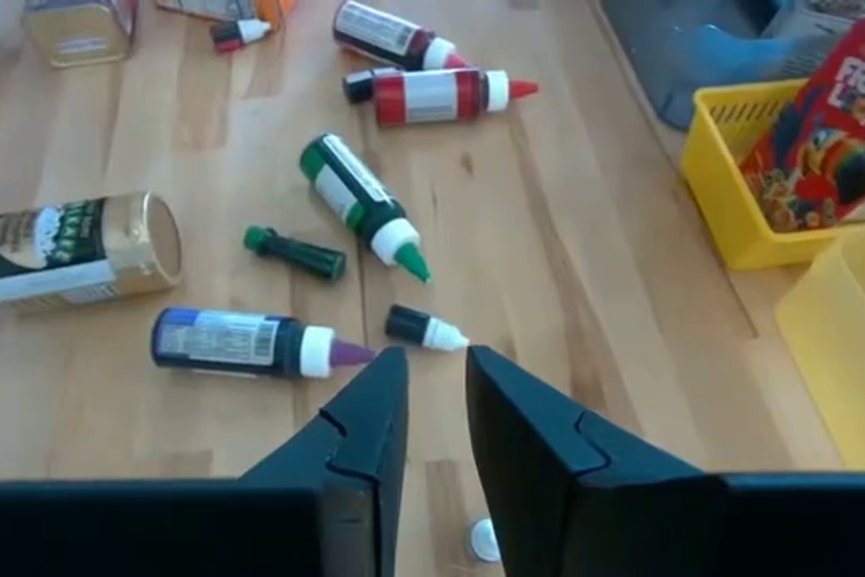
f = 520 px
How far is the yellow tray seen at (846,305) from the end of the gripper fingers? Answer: 254 mm.
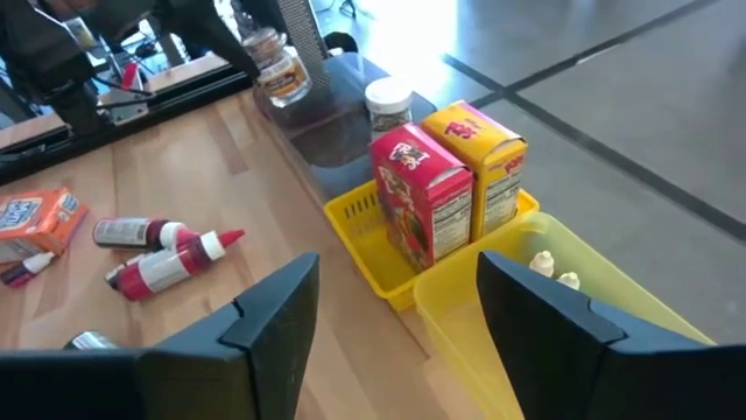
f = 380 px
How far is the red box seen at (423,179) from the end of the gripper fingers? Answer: 146 mm.
